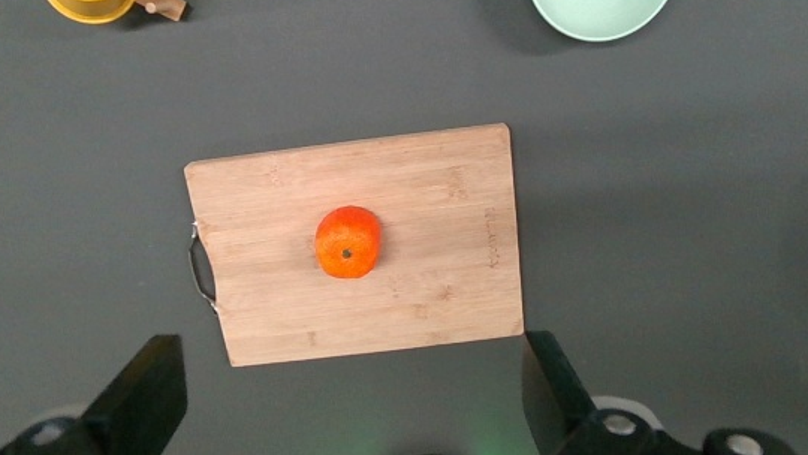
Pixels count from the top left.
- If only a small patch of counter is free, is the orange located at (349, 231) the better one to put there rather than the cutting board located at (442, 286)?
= yes
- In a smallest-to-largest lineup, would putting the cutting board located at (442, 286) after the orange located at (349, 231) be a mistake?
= no
